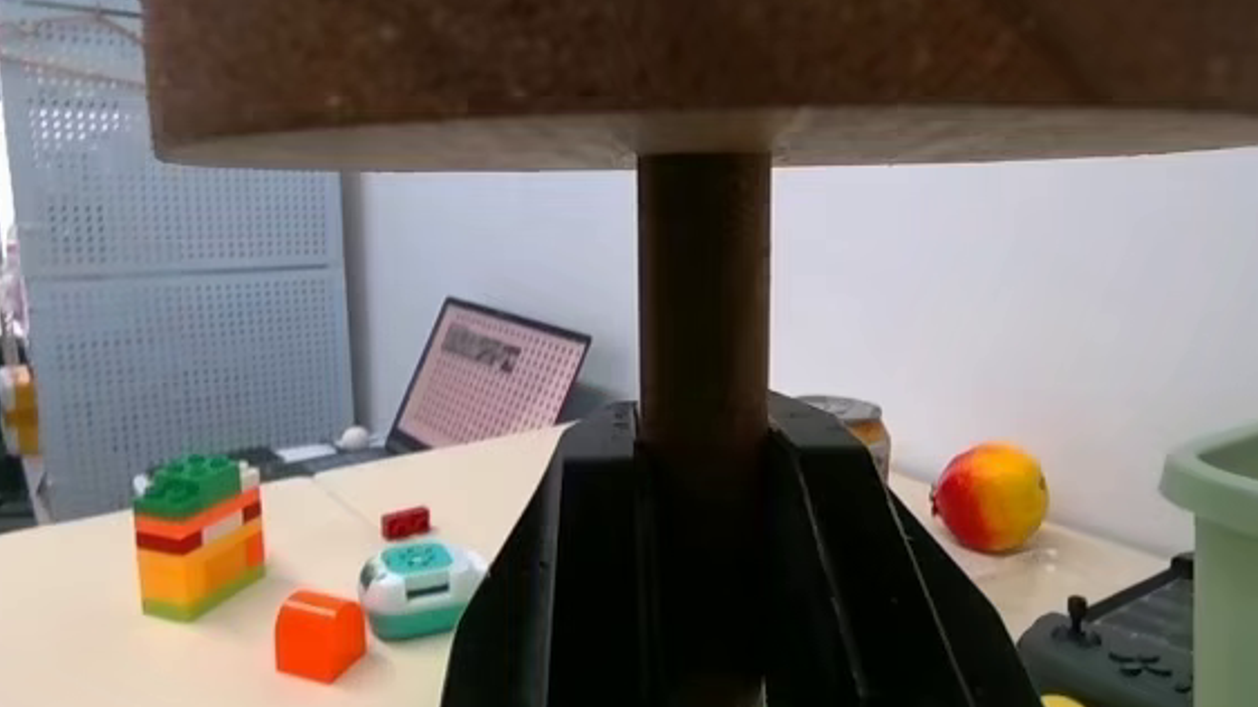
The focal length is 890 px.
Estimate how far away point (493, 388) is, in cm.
122.2
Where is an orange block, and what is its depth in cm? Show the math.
Position in the image: (321, 636)
Opposite edges: (276, 636), (363, 636)
Span in the image = 363 - 276 = 87 px
Actual span ≈ 4.4 cm
Depth = focal length × actual span / span in the image = 890 × 4.4 / 87 = 45.0 cm
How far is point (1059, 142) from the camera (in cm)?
6.7
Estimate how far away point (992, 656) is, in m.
0.06
